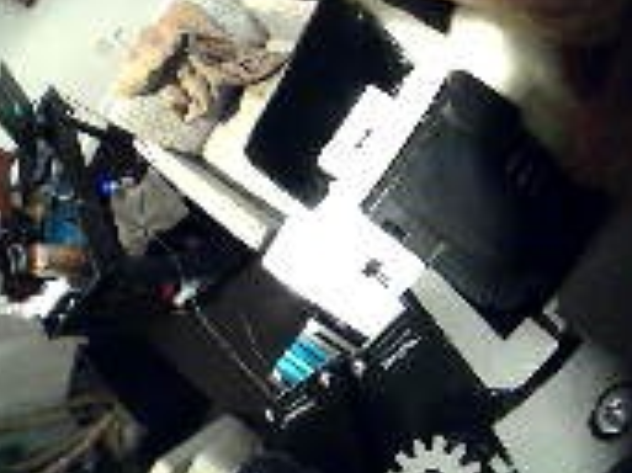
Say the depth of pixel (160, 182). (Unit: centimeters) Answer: 115.4
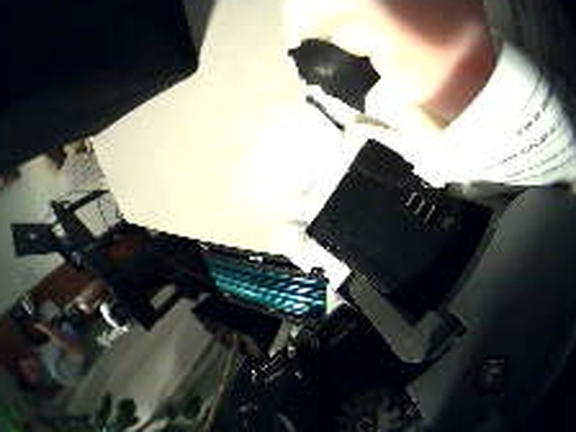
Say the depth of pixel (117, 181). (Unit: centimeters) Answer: 24.6
